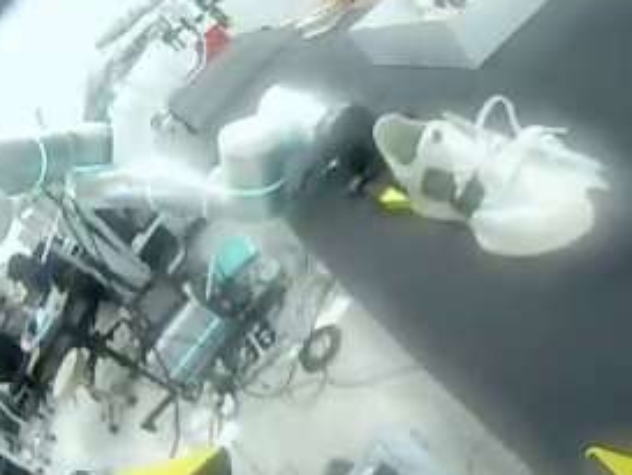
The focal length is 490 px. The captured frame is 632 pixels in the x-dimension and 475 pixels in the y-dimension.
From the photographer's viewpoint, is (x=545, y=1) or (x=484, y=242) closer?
(x=484, y=242)

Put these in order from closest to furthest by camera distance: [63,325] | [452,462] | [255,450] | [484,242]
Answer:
1. [484,242]
2. [452,462]
3. [255,450]
4. [63,325]

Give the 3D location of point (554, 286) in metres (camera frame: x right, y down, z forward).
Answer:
(0.213, 0.042, 0.400)

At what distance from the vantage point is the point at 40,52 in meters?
3.864

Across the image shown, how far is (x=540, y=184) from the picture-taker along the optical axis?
1.315 ft

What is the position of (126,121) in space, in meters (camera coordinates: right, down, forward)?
(-1.889, -1.135, 4.463)

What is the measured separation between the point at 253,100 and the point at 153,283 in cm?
105.3

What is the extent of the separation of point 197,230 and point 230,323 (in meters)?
1.575

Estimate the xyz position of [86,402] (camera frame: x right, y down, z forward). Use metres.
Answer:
(-1.885, 1.233, 3.451)

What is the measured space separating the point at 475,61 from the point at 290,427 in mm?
1390

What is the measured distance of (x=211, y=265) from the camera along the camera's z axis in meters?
2.663

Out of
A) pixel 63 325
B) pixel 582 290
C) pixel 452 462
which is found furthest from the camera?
pixel 63 325

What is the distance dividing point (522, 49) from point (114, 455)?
2935 mm

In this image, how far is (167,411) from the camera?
2387 millimetres

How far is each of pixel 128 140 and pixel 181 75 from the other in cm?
80.2

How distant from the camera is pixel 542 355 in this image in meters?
0.368

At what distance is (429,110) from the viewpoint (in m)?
0.757

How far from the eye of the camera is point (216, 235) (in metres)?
3.316

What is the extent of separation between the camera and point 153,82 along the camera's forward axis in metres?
4.449

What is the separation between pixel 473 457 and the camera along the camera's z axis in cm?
110.1

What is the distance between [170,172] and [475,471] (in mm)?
979

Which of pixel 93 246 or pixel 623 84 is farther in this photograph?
pixel 93 246

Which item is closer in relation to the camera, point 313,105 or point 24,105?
point 313,105
